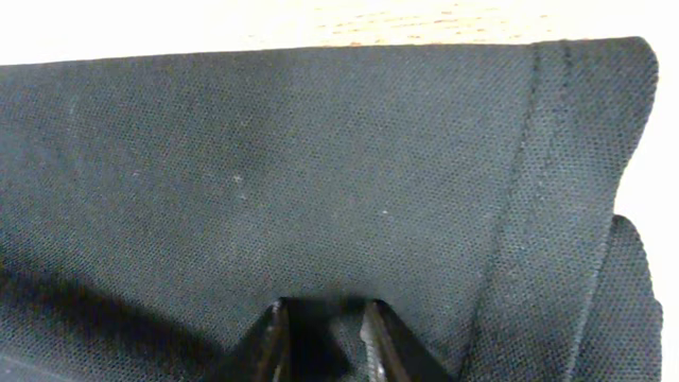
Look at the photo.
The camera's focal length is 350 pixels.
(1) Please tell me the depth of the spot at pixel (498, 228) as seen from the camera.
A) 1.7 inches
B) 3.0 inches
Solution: B
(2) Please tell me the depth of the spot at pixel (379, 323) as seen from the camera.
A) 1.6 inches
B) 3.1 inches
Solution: B
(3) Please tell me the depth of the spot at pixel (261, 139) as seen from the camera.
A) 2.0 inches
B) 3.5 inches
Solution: B
